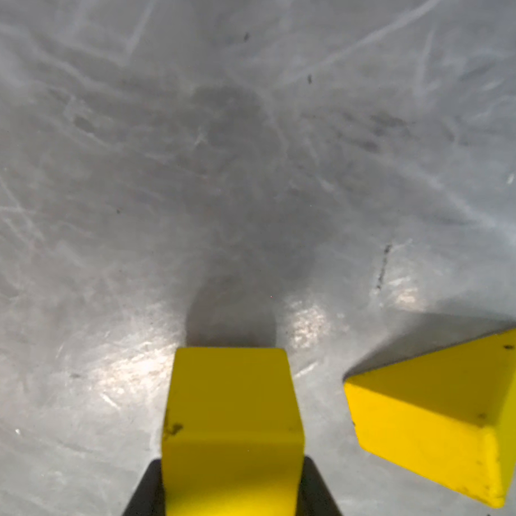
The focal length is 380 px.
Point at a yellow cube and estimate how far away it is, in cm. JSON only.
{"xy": [234, 424], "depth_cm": 8.1}
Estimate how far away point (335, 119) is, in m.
0.089
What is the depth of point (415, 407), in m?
0.099
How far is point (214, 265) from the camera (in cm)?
10.2
